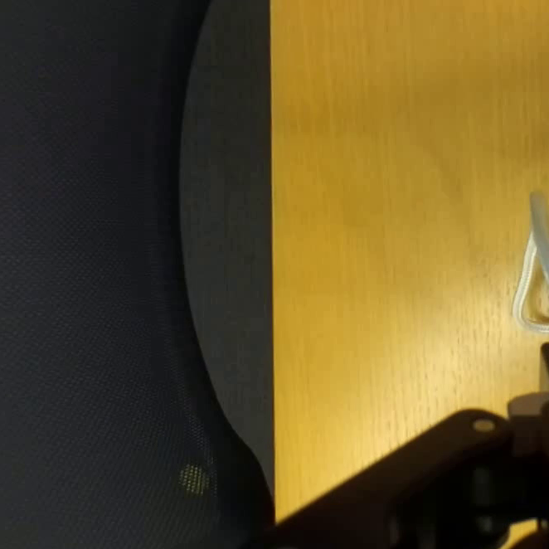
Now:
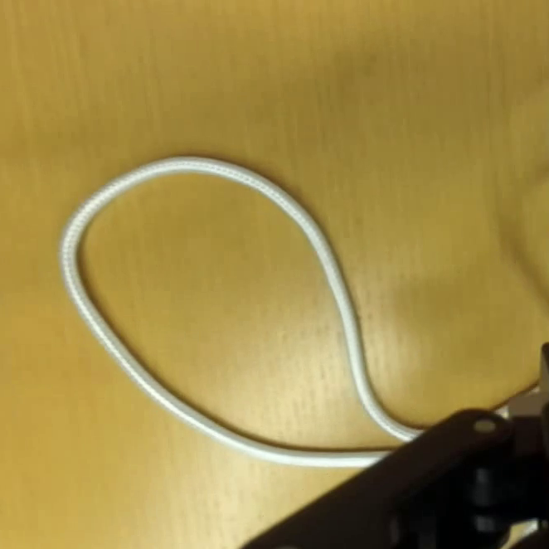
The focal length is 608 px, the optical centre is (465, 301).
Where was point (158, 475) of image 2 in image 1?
[387, 350]
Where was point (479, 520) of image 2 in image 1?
on the gripper
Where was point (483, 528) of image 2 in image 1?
on the gripper
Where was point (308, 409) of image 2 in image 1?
[494, 316]
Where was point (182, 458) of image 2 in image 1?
[404, 340]
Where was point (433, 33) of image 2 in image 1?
out of view
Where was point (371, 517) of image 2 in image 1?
on the gripper
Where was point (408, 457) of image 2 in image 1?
on the gripper
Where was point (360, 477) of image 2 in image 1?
on the gripper
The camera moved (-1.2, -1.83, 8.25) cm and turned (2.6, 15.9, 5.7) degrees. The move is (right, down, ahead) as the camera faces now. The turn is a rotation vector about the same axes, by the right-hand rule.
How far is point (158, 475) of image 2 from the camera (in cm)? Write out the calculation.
In image 1: (387, 350)
Lens distortion: small
Without the rotation = (387, 350) rotated by (-2.6, -15.9, -5.7) degrees = (211, 400)
Disparity in y = 400 - 475 = -75 px
Pixels from centre = 400 - 301 = 99 px
Depth = (focal length × move down - pixels from centre × move ahead) / disparity = (608 × (-1.83) - 99 × 8.25) / (-75) = (-1112.64 - 816.75) / (-75) = -1929.39 / (-75) = 25.7 cm
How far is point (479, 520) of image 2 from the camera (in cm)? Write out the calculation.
In image 1: it moves with the camera, so can't triangulate
Estimated depth ≈ 12.2 cm
